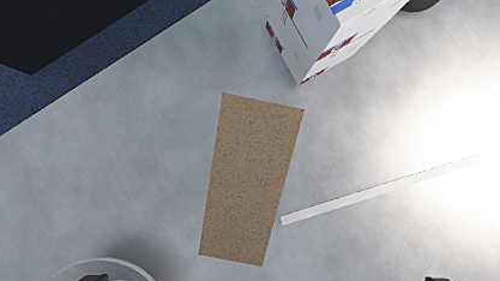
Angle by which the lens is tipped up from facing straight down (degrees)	2
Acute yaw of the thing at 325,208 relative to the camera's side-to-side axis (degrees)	17
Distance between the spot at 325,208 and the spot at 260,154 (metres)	0.133
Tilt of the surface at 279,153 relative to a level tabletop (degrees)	35
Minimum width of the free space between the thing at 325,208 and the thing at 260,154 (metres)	0.009
